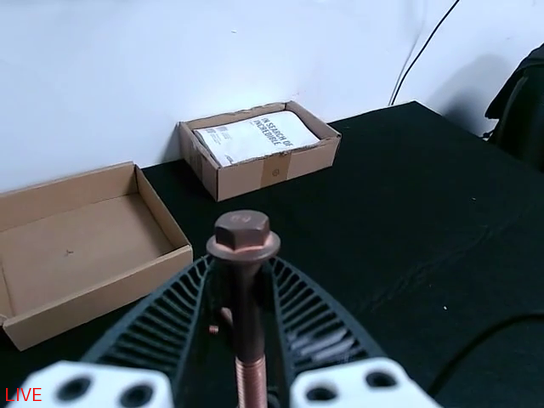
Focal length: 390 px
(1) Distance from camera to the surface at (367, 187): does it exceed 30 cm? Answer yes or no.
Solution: yes
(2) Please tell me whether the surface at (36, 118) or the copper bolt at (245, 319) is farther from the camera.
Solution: surface at (36, 118)
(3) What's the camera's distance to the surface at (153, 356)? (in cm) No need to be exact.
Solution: 8
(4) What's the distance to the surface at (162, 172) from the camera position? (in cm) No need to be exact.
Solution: 52
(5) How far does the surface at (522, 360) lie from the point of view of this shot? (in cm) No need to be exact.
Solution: 36
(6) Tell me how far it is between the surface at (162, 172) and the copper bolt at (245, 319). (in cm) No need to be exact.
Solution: 42
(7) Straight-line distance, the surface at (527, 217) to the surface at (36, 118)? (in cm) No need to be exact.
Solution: 63
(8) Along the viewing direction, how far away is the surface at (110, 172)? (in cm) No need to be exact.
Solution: 47
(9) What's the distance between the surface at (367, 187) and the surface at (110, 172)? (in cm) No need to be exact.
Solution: 33
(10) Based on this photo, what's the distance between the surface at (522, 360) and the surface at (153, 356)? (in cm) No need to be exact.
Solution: 40
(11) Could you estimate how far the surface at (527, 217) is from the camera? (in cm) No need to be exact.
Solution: 53
